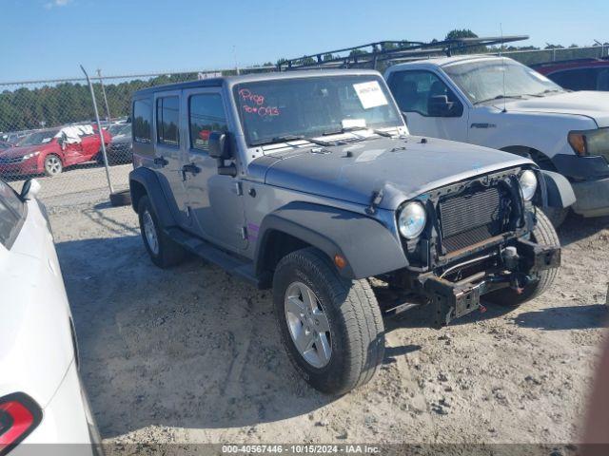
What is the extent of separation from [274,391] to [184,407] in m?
0.61

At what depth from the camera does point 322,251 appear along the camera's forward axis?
312 centimetres

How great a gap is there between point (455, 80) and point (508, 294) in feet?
10.9

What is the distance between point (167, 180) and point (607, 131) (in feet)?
15.1

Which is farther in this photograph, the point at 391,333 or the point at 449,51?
the point at 449,51

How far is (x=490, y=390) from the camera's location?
10.4 feet

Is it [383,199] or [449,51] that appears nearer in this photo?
[383,199]

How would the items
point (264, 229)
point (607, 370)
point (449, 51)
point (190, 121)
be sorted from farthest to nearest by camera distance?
1. point (449, 51)
2. point (190, 121)
3. point (264, 229)
4. point (607, 370)

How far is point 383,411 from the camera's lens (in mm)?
3094

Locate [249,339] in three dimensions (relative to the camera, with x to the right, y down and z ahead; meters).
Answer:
(-0.45, 0.92, 4.12)

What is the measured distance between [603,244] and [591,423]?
4.94 meters

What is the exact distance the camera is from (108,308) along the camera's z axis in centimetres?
505

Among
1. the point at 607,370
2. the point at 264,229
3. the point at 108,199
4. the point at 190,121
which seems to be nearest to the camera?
the point at 607,370

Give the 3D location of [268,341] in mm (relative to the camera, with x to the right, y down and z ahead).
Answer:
(-289, 921, 4070)

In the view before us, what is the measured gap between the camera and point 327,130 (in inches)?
168

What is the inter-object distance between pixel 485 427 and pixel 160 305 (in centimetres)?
326

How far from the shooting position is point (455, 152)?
3.65 metres

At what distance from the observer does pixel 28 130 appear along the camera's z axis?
15.8 m

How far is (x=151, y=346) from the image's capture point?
165 inches

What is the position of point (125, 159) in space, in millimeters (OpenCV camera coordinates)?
(-5738, -2207, 16078)

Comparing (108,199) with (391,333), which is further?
(108,199)

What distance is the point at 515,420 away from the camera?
289 cm

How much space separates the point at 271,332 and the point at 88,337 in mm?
1652
